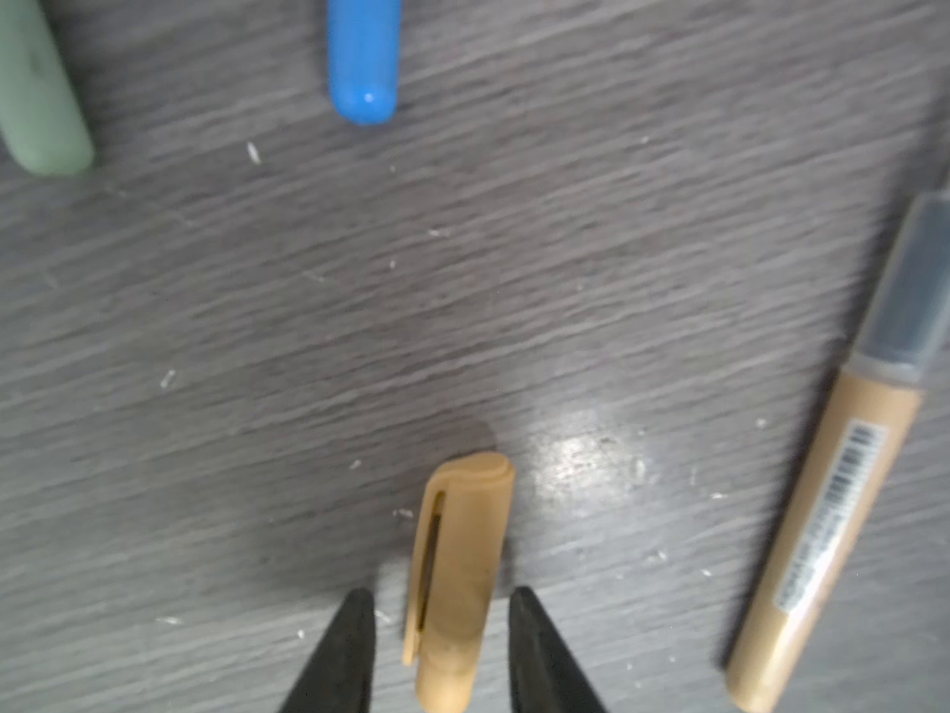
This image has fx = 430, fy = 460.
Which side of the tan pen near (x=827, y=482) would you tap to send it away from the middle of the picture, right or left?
Left.

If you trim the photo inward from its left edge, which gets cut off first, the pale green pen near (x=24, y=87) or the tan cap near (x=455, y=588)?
The pale green pen.

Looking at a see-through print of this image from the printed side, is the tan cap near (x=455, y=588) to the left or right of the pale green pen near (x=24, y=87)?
Right.

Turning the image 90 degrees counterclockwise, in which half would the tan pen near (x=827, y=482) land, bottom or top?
Top.

